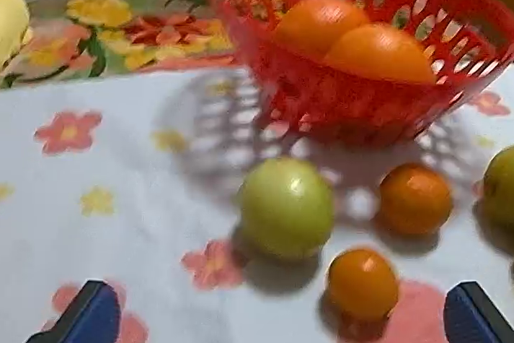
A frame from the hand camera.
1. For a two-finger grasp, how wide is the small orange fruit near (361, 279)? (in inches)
Best guess: 1.3 in.
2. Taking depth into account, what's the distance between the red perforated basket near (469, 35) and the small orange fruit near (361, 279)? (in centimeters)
About 26.0 cm apart.
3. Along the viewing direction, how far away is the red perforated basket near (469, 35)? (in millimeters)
Somewhere near 355 mm.
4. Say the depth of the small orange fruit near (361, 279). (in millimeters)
The small orange fruit near (361, 279) sits about 201 mm away.
